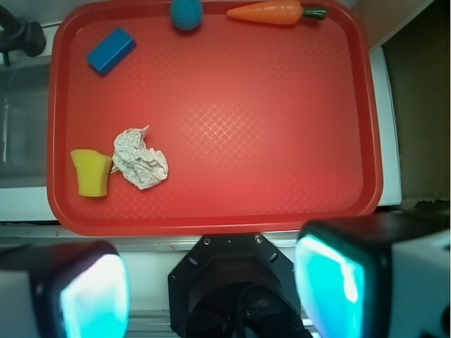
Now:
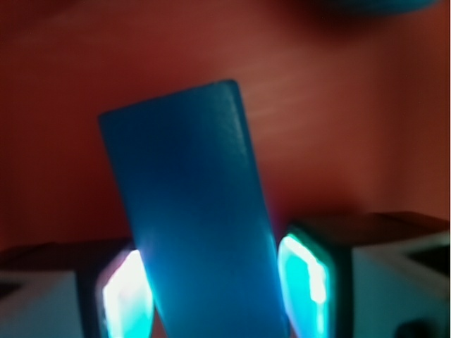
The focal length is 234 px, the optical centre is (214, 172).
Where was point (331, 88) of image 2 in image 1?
[186, 51]
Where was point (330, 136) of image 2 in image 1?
[183, 61]
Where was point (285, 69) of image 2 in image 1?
[176, 44]
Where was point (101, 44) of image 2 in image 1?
[140, 32]
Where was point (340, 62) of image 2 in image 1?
[189, 46]
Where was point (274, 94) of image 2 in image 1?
[172, 49]
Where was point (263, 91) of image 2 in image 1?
[170, 48]
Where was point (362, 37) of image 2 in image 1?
[196, 42]
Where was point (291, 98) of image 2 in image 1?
[176, 51]
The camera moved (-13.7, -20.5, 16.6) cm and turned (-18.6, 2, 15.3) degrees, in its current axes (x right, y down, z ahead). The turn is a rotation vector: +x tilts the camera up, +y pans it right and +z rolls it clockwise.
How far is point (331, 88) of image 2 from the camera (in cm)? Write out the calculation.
Same point in image 1: (186, 51)
Lens distortion: small
Without the rotation = (186, 51) rotated by (18.6, -2, -15.3) degrees = (117, -52)
Parallax in x = 117 − 331 = -214 px
Pixels from centre = 117 − 214 = -97 px
Depth = (focal length × move right − pixels from centre × move ahead) / parallax = (234 × (-13.7) − (-97) × 16.6) / (-214) = (-3205.8 − (-1610.2)) / (-214) = -1595.6 / (-214) = 7.5 cm
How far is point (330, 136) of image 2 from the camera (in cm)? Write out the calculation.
Same point in image 1: (183, 61)
Lens distortion: small
Without the rotation = (183, 61) rotated by (18.6, -2, -15.3) degrees = (119, -36)
Parallax in x = 119 − 330 = -211 px
Pixels from centre = 119 − 214 = -95 px
Depth = (focal length × move right − pixels from centre × move ahead) / parallax = (234 × (-13.7) − (-95) × 16.6) / (-211) = (-3205.8 − (-1577)) / (-211) = -1628.8 / (-211) = 7.7 cm
